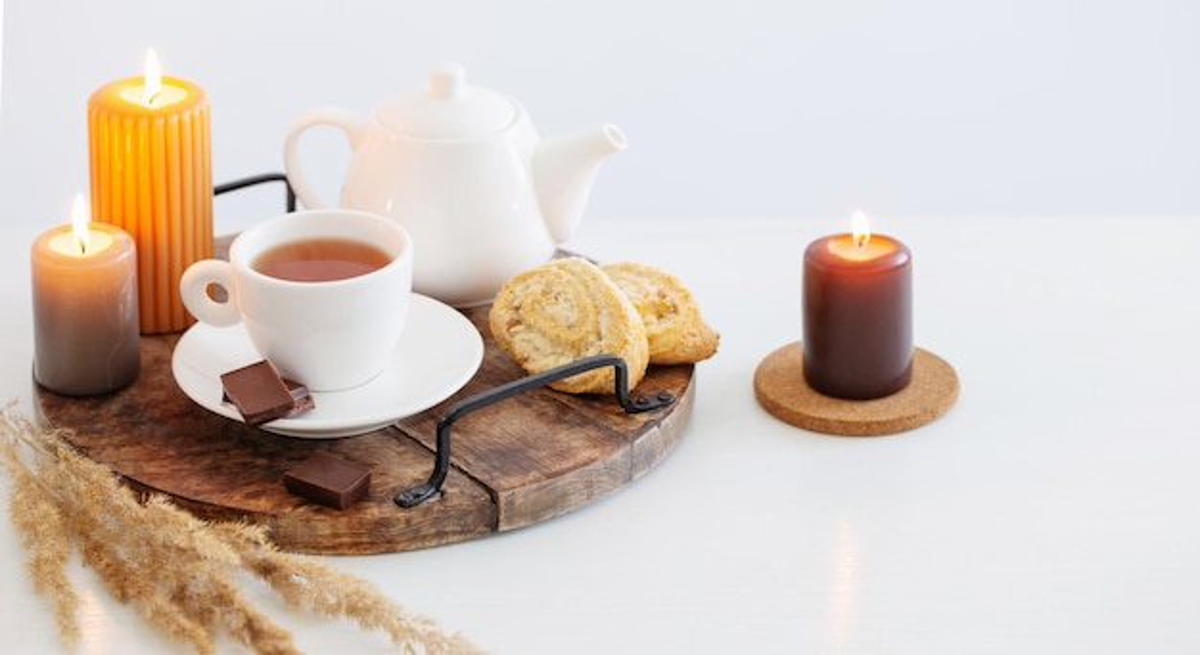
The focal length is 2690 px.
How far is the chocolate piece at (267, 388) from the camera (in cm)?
123.4
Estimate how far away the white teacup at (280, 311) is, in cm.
127.0
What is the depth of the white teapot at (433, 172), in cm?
138.0
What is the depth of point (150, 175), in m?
1.357
